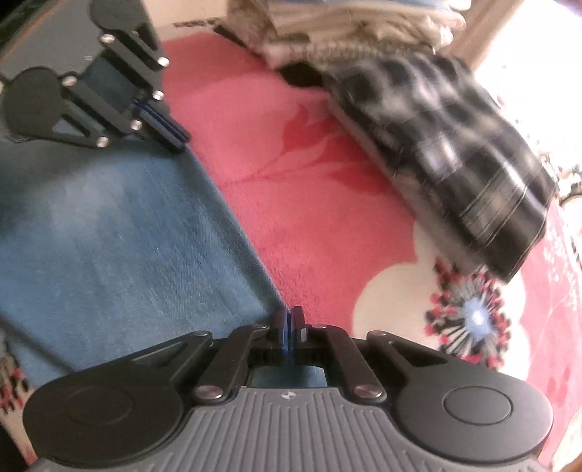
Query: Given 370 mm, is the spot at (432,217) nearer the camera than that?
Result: yep
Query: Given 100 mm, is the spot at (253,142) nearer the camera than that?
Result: nope
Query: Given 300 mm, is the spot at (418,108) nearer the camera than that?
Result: yep
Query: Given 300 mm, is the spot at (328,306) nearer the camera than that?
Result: yep
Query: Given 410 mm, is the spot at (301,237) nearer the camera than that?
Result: yep
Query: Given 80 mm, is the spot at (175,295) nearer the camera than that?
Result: nope
